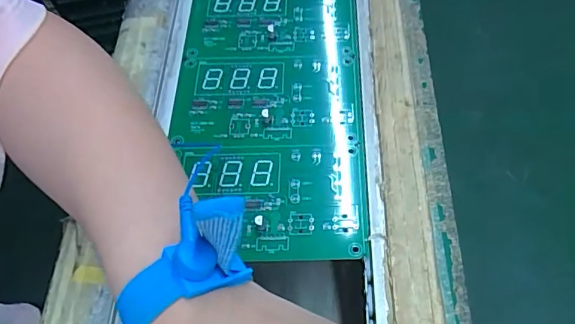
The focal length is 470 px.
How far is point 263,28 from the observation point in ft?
1.20

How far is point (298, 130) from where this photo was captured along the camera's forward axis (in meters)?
0.31

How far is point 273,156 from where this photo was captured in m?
0.30

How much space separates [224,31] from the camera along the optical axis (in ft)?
1.22

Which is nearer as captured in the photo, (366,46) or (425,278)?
(425,278)

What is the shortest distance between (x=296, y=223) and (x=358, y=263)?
44 millimetres

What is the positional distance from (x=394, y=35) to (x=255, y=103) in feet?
0.37

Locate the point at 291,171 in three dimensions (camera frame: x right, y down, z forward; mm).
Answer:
(4, 6, 297)

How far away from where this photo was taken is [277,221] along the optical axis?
280 mm

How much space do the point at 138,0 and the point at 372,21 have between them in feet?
0.59

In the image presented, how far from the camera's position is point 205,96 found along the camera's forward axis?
33.8 centimetres

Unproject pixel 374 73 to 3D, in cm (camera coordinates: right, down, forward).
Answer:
(6.1, -6.2, 32.4)

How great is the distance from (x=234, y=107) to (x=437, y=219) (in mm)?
157

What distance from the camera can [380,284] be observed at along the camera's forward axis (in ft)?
0.82

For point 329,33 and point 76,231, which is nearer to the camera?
point 76,231

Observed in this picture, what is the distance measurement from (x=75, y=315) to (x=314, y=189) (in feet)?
0.48

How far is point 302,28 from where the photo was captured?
366 millimetres

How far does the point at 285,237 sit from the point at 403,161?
0.283 feet

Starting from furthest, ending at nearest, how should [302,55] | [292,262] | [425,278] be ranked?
[302,55] > [292,262] > [425,278]

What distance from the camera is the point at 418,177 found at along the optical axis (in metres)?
0.27

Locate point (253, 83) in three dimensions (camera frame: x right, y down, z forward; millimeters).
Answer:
(-23, -55, 340)

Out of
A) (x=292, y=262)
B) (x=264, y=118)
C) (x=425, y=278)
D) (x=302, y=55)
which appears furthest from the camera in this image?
(x=302, y=55)

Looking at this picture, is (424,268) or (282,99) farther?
(282,99)
